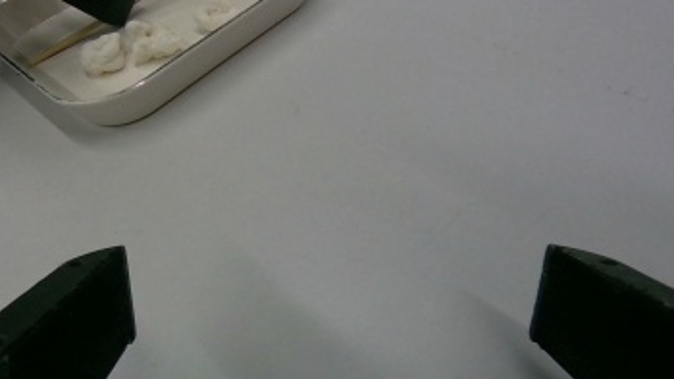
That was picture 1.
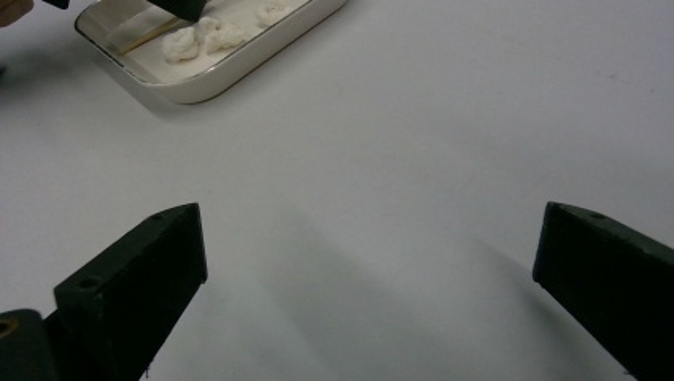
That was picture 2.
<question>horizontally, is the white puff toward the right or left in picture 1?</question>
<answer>Left.</answer>
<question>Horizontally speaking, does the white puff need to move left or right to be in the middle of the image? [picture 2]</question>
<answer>Right.</answer>
